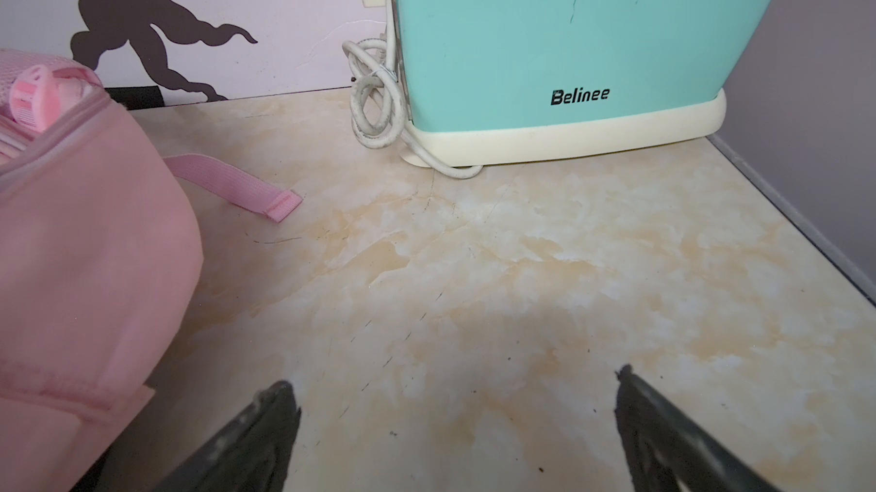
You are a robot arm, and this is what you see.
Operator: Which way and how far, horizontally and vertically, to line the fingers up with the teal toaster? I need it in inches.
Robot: Slide 2.6 in to the right and 3.4 in up.
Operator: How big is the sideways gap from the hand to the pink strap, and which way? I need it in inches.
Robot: My estimate is 8.3 in to the left.
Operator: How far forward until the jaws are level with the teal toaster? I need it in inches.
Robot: That'd be 7.1 in.
